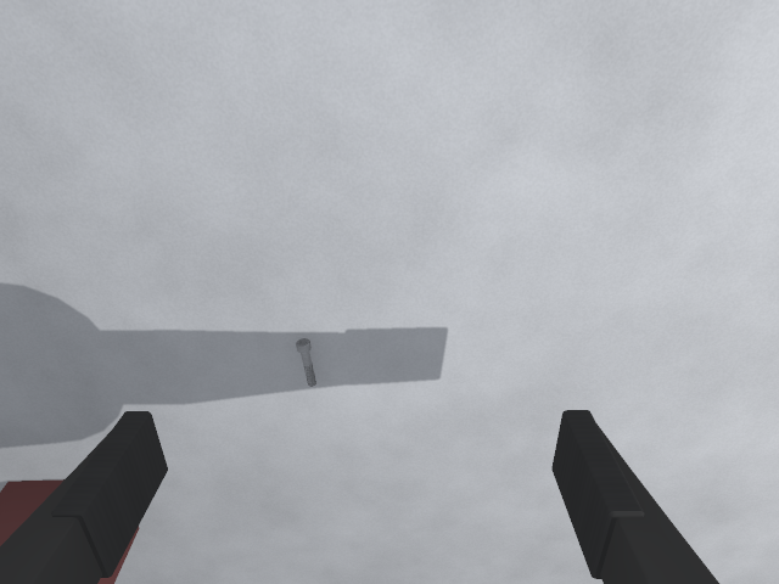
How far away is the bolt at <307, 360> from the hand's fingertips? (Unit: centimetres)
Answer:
About 4.1 centimetres straight-line.
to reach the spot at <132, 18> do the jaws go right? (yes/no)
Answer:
No
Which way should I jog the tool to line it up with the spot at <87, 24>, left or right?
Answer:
The spot at <87, 24>? left.
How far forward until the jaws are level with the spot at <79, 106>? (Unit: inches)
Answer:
1.3 inches more.
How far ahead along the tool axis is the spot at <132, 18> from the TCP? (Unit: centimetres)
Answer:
3.0 centimetres ahead.
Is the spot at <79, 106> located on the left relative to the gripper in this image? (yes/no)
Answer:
Yes
